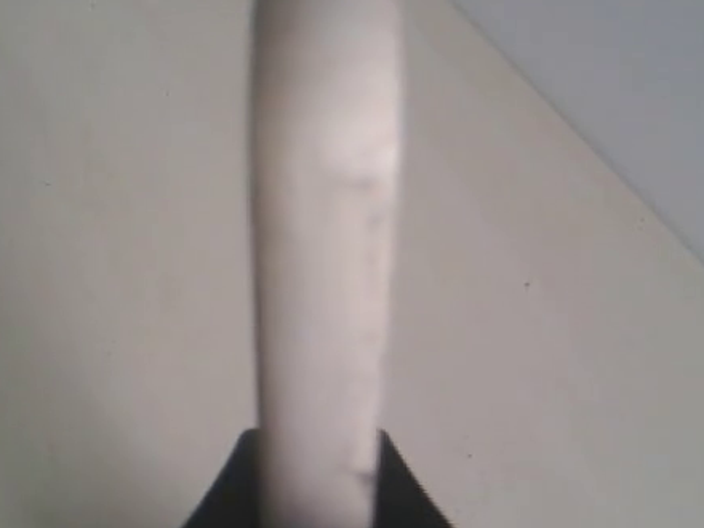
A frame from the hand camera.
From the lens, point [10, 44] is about 31.0 centimeters away.
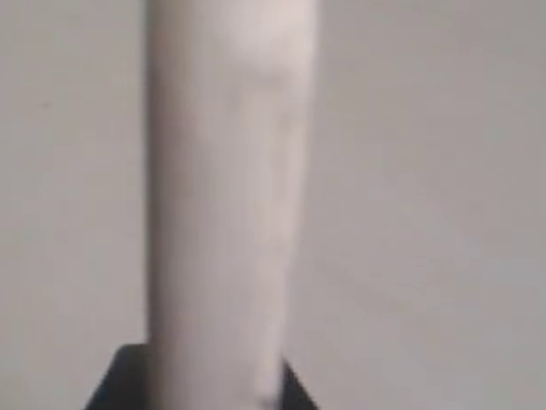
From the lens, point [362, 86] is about 33.1 centimeters away.
